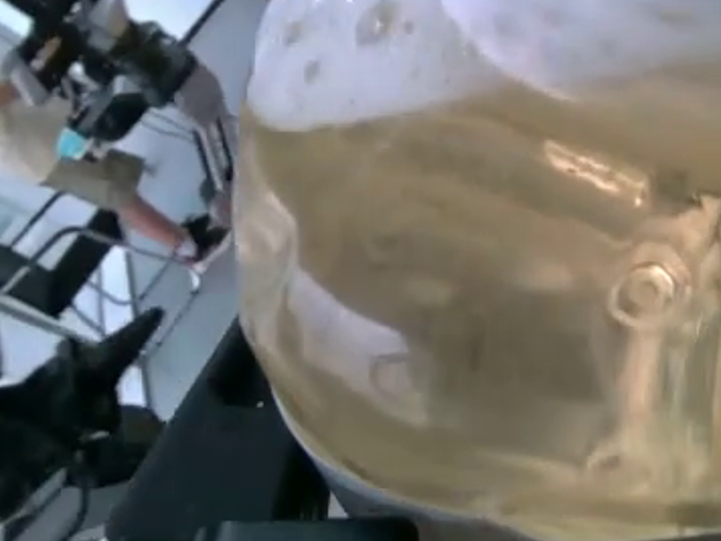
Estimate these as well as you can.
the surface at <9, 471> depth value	59.2 centimeters
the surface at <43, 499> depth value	60.6 centimeters
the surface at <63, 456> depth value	60.9 centimeters
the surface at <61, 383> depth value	62.8 centimeters
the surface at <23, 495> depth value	59.7 centimeters
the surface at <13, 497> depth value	59.4 centimeters
